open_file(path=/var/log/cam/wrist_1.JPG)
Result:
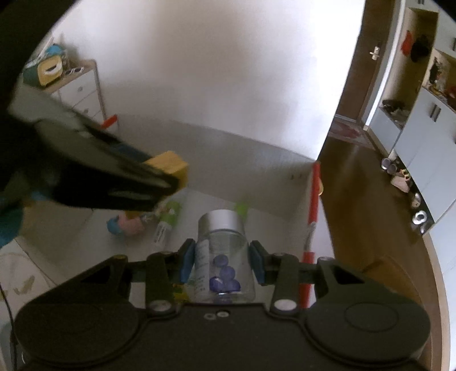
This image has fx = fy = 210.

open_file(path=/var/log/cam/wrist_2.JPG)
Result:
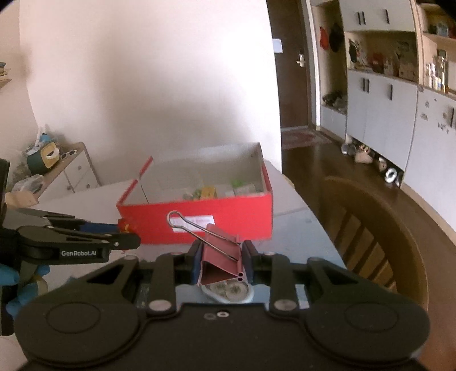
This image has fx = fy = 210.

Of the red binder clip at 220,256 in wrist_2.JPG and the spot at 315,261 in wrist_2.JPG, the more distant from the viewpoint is the red binder clip at 220,256 in wrist_2.JPG.
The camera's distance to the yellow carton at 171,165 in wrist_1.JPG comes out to 19.4 cm.
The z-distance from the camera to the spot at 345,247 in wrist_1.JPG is 113.5 cm.
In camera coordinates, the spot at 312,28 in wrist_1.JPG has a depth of 63.7 cm.
